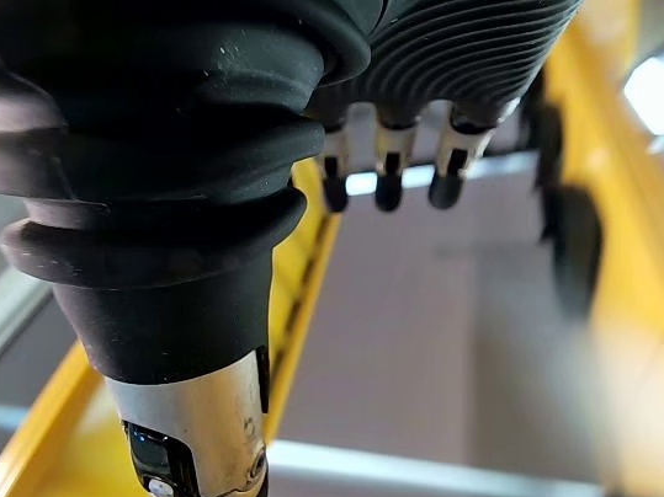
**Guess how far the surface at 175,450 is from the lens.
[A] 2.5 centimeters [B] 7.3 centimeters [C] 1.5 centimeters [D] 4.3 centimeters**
B

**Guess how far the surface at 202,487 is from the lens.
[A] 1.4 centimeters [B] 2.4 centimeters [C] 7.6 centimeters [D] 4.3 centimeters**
C

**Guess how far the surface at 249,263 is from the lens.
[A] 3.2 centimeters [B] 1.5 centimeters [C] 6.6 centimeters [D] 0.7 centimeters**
C

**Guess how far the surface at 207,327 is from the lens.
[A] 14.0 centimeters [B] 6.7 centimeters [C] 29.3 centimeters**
B

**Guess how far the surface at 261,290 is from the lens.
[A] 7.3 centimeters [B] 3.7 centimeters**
A

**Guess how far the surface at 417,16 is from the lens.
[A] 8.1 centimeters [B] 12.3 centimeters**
A

